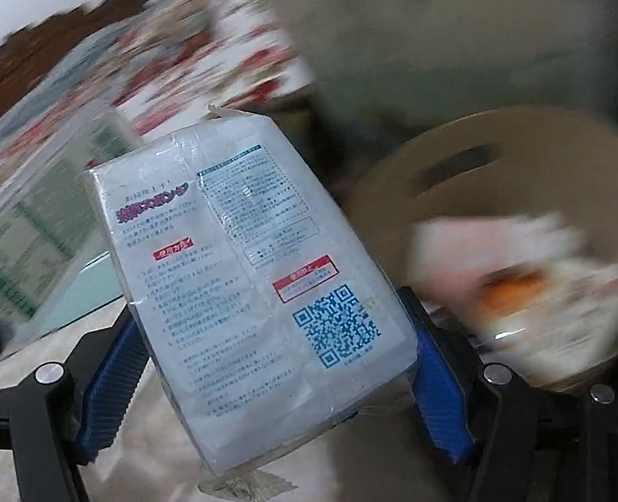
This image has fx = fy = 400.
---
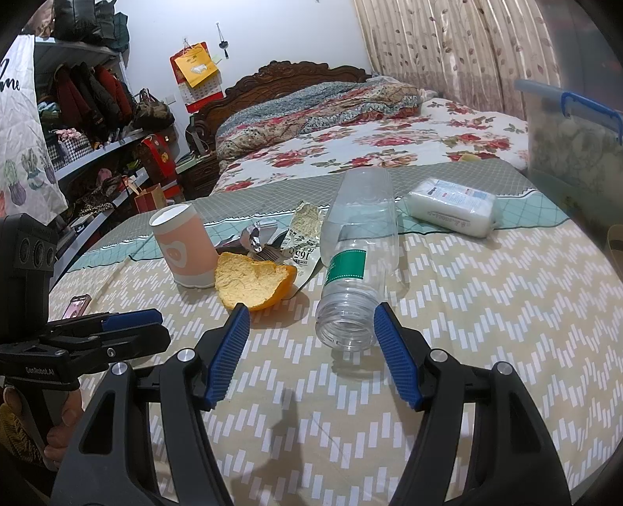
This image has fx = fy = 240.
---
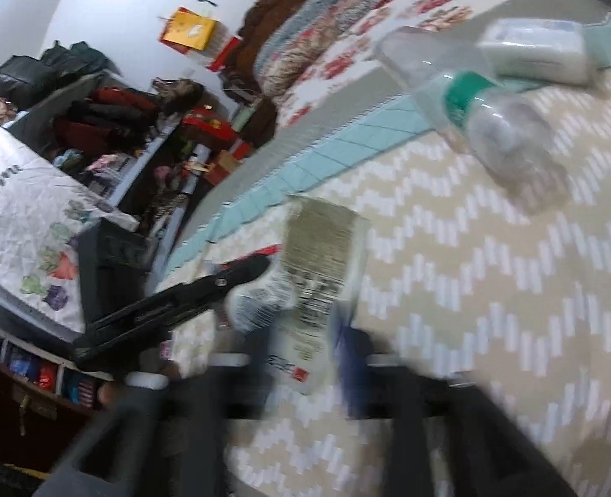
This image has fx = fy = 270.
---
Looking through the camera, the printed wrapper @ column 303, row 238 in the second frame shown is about 9.8 in away.
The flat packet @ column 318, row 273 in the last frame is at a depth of 6.4 in.
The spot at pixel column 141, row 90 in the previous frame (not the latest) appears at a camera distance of 57.2 in.
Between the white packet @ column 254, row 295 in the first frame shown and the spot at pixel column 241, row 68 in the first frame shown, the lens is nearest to the white packet @ column 254, row 295 in the first frame shown.
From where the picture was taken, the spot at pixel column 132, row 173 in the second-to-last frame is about 58.7 in away.
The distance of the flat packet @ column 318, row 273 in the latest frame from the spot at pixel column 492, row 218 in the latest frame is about 4.2 in.
